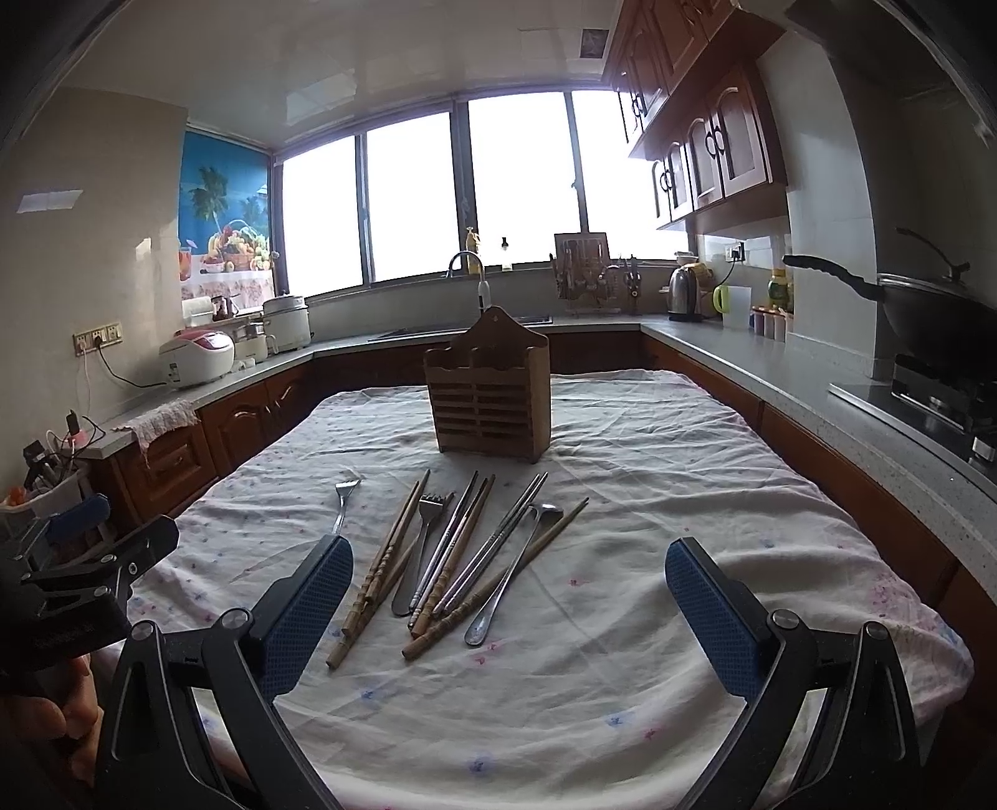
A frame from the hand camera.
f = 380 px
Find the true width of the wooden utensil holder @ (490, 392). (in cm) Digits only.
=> 15.3
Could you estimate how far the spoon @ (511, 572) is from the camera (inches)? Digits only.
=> 10.7
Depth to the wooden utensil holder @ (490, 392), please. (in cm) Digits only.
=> 44.7
